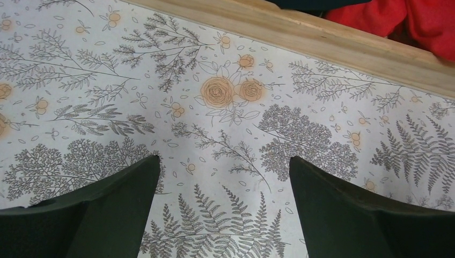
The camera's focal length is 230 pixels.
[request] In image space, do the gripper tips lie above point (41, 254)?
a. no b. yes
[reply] b
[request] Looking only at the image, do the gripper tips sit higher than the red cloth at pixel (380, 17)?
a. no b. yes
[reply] a
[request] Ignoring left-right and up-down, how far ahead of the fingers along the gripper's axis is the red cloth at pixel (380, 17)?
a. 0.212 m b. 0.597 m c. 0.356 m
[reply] a
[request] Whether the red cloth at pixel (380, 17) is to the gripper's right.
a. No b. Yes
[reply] b
